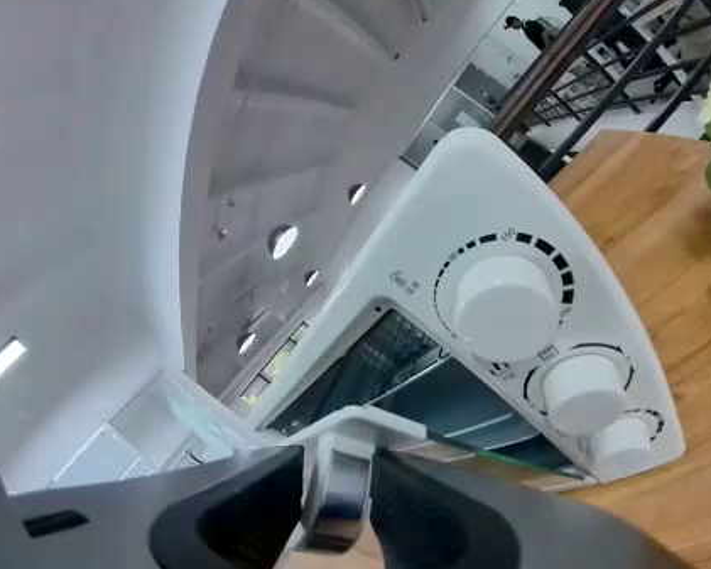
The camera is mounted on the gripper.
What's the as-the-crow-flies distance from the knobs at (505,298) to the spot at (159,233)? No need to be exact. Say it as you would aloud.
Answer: Seven feet.
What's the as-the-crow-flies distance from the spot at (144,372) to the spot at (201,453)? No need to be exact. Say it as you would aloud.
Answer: Seven feet.
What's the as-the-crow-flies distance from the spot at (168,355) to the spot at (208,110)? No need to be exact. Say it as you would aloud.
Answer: Nine feet.
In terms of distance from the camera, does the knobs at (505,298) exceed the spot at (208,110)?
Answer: No.
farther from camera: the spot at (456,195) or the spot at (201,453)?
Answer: The spot at (201,453).
